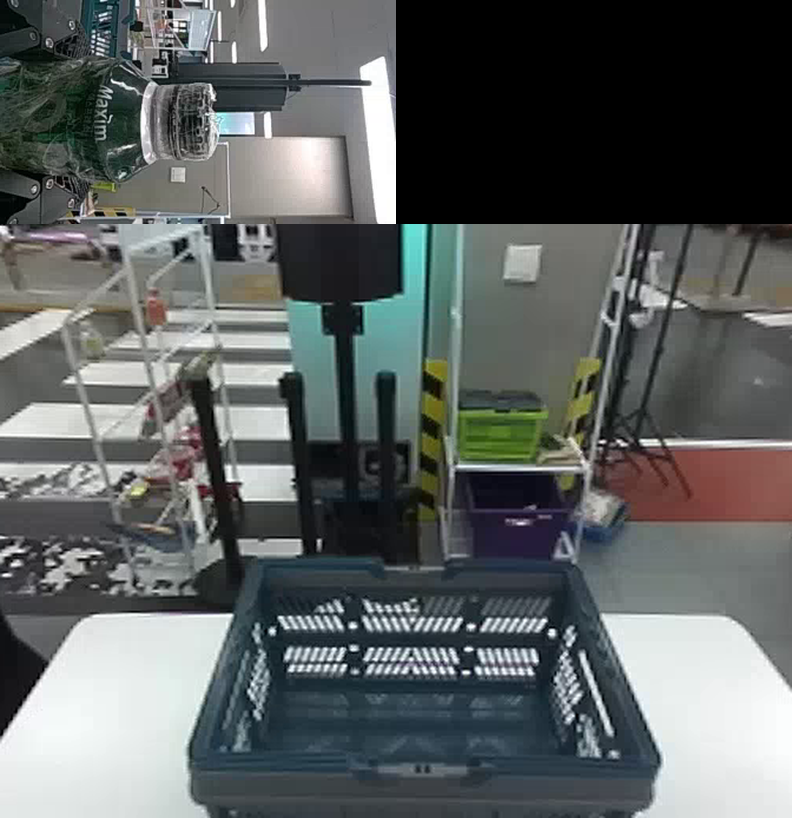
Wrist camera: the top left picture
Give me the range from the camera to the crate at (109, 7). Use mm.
664

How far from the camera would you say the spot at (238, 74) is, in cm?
166.3

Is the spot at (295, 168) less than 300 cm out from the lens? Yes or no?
yes

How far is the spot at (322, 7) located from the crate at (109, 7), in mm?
2817

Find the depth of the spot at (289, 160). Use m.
2.337

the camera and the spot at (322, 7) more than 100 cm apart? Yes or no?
yes

